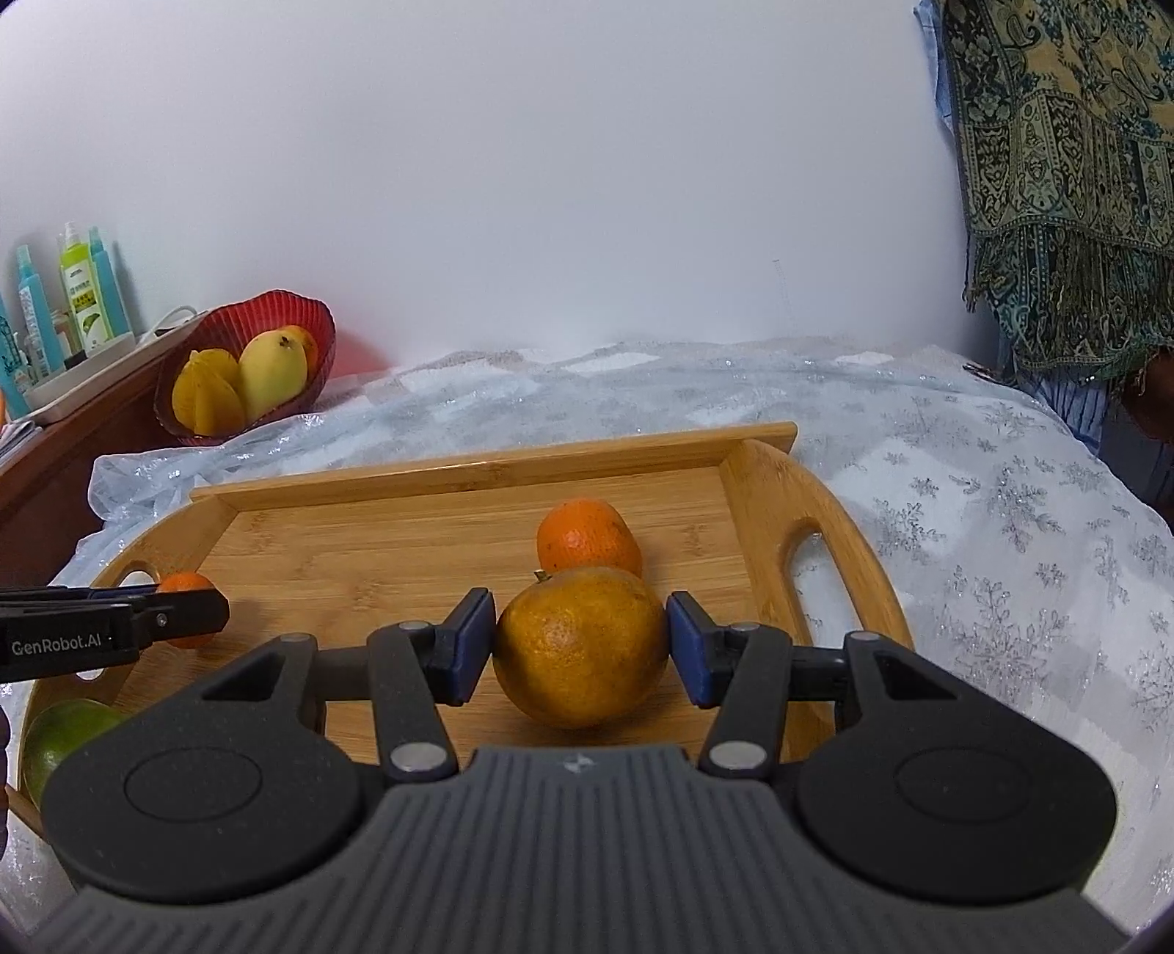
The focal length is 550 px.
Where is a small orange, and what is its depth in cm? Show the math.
Pixel: (585, 531)
Opposite edges: (536, 535), (634, 538)
Size in pixels = √((634 - 536)² + (538 - 535)²) = 98 px
Physical size ≈ 3.5 cm
Depth = focal length · physical size / size in pixels = 550 · 3.5 / 98 = 19.6 cm
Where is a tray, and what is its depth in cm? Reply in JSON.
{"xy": [340, 555], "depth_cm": 25.1}
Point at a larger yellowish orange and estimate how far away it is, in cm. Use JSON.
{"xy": [580, 647], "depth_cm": 11.7}
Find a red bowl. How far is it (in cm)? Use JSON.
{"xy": [230, 326], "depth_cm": 52.5}
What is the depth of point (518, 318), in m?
0.58
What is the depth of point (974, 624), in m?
0.17
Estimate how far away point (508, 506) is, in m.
0.27
